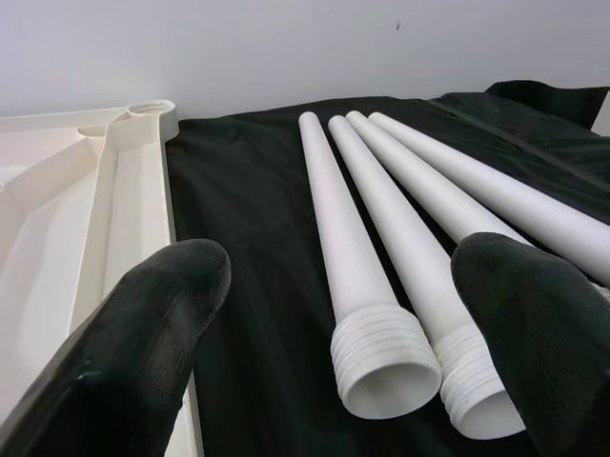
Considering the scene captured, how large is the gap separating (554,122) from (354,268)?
18.10 inches

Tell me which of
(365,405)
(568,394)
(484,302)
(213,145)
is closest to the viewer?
(568,394)

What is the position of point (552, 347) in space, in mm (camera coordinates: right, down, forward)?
(40, 20, 64)

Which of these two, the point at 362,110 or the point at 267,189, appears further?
the point at 362,110

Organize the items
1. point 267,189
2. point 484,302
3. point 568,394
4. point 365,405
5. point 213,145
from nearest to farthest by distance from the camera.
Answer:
point 568,394
point 484,302
point 365,405
point 267,189
point 213,145

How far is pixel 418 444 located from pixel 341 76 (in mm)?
505

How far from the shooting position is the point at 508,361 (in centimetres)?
7.7

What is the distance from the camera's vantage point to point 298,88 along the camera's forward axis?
54.1 centimetres

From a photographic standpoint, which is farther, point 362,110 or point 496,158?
point 362,110

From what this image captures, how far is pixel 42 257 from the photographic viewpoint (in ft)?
0.870

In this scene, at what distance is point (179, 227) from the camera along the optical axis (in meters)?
0.293

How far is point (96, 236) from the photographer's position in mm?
249

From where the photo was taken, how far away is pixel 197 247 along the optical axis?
0.088 meters

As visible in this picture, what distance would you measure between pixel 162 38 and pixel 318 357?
1.387 ft

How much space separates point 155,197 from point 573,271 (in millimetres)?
311

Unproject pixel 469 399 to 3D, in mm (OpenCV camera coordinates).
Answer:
(64, 69, 154)

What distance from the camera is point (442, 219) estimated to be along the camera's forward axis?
11.27 inches

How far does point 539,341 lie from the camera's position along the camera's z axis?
6.7 cm

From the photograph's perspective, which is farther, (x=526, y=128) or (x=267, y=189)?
(x=526, y=128)

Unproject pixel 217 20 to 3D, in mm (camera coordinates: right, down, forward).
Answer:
(-112, -250, 457)

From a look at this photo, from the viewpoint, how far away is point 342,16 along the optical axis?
511mm

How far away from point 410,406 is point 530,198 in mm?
201

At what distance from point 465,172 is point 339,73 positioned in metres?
0.286
